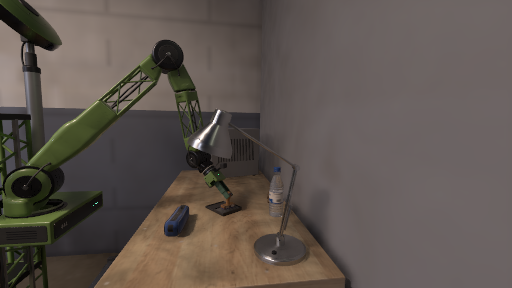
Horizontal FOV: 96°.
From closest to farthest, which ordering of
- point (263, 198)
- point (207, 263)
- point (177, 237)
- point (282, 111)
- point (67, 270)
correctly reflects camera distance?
point (207, 263), point (177, 237), point (263, 198), point (282, 111), point (67, 270)

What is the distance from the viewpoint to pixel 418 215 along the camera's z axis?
42.7 centimetres

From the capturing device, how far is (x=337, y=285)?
63.1 cm

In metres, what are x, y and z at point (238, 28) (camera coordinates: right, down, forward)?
(-0.151, -0.999, 2.006)

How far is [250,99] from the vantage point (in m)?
2.08

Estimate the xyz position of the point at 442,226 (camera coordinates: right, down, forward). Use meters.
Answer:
(0.306, 0.135, 0.381)

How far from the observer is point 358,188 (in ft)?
2.01

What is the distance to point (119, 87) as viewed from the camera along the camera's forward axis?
90.9 centimetres

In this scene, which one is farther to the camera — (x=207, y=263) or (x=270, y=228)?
(x=270, y=228)

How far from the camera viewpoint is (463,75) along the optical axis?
0.35m

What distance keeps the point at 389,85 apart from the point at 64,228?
112.4 cm

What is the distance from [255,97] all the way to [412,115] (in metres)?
1.72

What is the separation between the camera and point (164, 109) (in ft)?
6.50

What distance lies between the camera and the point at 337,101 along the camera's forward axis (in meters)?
0.72

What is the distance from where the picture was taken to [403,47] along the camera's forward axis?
463mm

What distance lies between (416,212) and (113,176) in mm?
2164

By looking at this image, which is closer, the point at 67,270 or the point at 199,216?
the point at 199,216

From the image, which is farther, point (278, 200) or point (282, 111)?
point (282, 111)

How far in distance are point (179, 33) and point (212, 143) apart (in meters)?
1.69

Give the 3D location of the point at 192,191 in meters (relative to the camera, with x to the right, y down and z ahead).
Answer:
(-0.371, 0.278, 1.356)

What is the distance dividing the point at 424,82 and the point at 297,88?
70.5 centimetres

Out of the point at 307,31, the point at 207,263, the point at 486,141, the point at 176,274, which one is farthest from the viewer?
the point at 307,31

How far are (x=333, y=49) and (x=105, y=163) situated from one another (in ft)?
6.54
